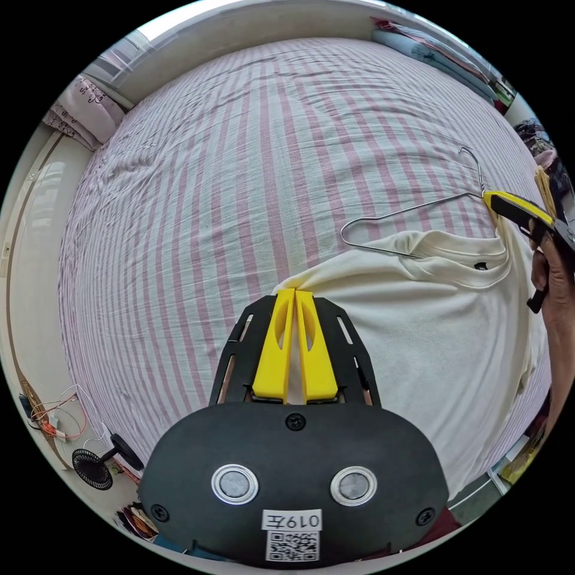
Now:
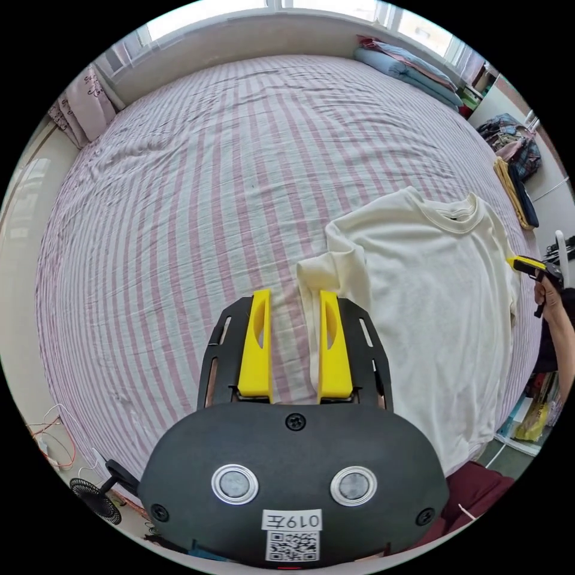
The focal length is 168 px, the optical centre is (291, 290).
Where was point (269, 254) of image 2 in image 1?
[217, 310]
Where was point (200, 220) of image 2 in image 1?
[165, 263]
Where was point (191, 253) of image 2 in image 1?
[159, 296]
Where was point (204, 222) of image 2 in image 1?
[167, 266]
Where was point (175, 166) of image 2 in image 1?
[152, 192]
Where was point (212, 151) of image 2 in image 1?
[180, 175]
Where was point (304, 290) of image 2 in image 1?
hidden
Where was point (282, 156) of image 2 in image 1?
[243, 179]
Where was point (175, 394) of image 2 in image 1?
[158, 402]
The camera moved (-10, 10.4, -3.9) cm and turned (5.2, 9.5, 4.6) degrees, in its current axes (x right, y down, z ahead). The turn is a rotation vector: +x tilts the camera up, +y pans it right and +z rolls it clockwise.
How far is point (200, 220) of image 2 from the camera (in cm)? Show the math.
Match in image 1: (165, 263)
Lens distortion: too large to triangulate
Depth ≈ 23.0 cm
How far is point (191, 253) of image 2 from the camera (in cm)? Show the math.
Match in image 1: (159, 296)
Lens distortion: too large to triangulate
Depth ≈ 22.5 cm
